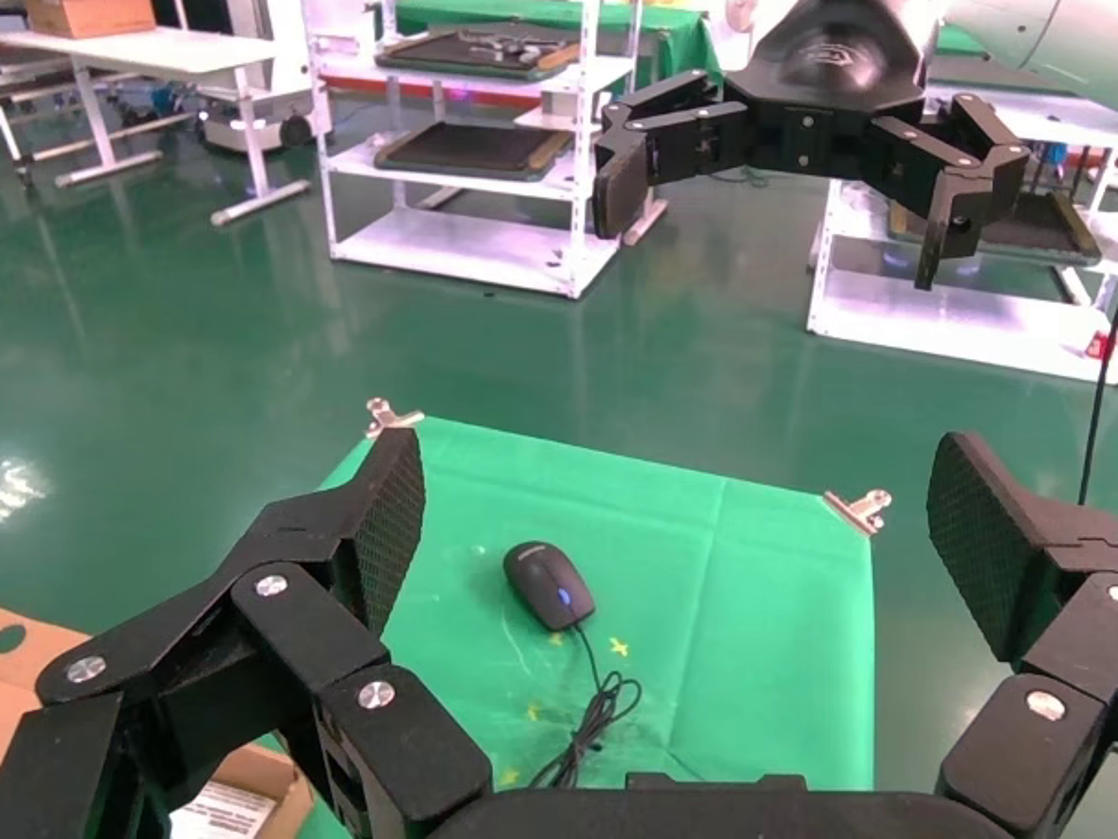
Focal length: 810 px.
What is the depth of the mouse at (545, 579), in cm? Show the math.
Actual size ≈ 8.7 cm
Edges: (520, 544), (577, 624)
Size in pixels = √((577 − 520)² + (624 − 544)²) = 98 px
Depth = focal length × actual size / size in pixels = 810 × 8.7 / 98 = 71.9 cm
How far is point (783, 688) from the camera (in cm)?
65.8
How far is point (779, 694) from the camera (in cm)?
65.3
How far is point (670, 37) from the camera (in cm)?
268.9
